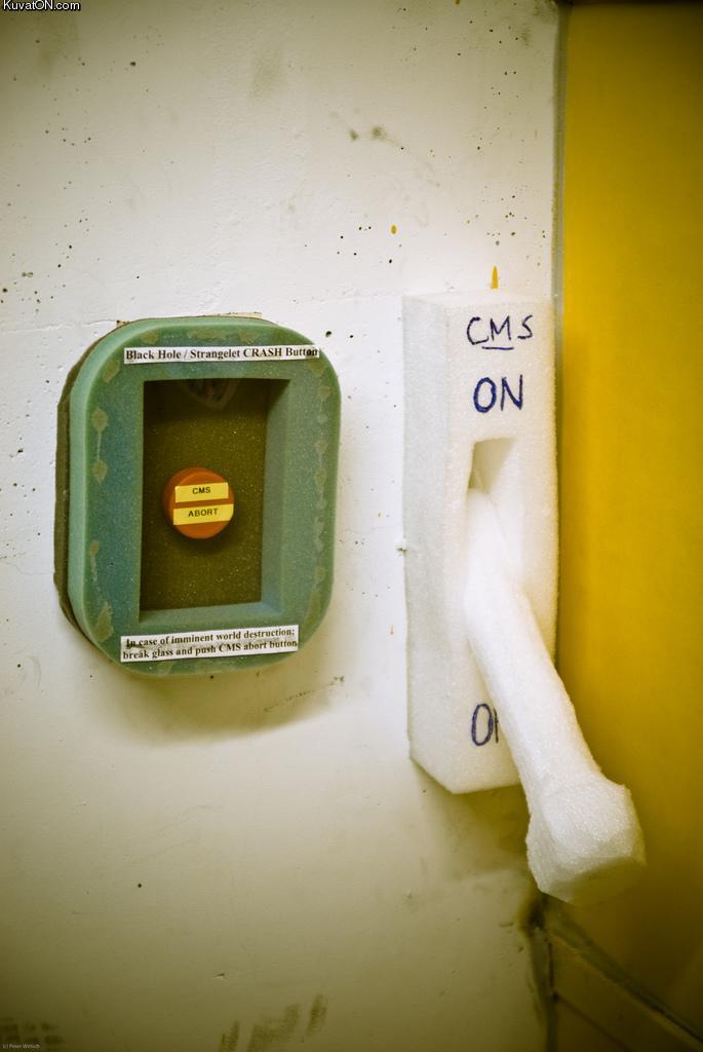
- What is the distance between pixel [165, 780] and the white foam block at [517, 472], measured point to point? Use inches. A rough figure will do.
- Around 14 in.
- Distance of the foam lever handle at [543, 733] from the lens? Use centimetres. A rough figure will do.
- The foam lever handle at [543, 733] sits about 122 cm away.
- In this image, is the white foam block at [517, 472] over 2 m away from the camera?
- no
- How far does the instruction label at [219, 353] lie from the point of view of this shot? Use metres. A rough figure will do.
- Depth: 1.17 m.
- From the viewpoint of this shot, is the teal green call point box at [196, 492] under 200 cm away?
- yes
